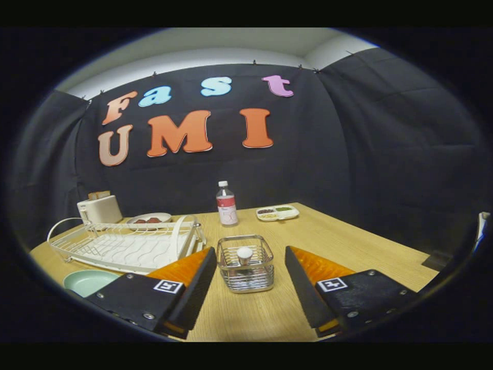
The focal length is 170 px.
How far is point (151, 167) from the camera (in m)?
0.741
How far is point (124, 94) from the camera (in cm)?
68.5
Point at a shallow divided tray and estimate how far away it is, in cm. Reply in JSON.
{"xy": [277, 211], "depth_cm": 62.7}
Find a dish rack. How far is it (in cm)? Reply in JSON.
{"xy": [127, 245], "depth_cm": 36.2}
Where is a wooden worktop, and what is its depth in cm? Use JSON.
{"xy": [364, 241], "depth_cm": 31.2}
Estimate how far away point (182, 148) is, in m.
0.748
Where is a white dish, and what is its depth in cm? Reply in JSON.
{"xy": [149, 219], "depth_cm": 62.1}
